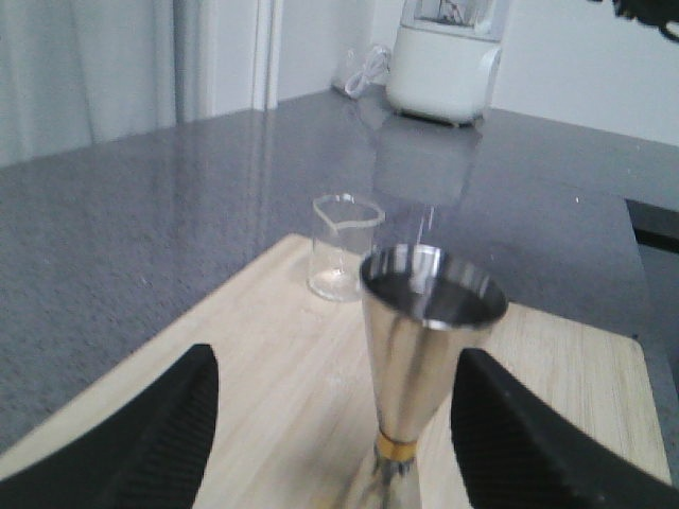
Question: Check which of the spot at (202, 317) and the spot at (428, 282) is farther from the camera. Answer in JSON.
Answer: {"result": "spot at (202, 317)"}

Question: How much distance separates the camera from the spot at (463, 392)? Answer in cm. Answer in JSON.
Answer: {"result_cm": 10.9}

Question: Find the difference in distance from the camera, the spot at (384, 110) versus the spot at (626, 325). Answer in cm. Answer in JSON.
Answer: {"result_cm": 68.6}

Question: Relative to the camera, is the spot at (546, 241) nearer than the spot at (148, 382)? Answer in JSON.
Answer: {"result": false}

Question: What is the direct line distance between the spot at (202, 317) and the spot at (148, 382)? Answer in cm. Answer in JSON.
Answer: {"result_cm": 6.1}

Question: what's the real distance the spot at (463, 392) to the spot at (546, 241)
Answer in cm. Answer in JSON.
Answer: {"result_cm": 50.5}

